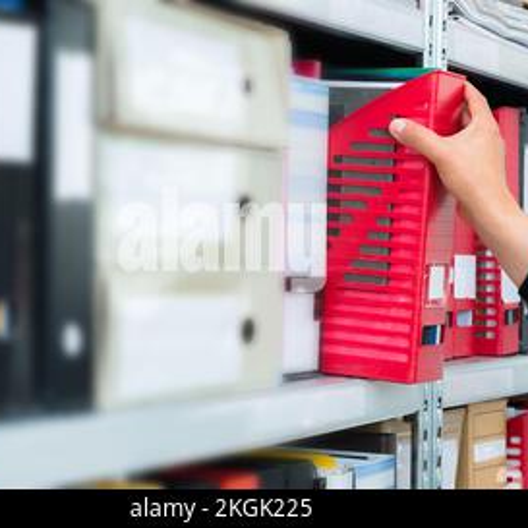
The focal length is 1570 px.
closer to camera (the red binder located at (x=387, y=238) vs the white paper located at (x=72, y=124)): The white paper
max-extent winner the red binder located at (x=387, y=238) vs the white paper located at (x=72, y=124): The red binder
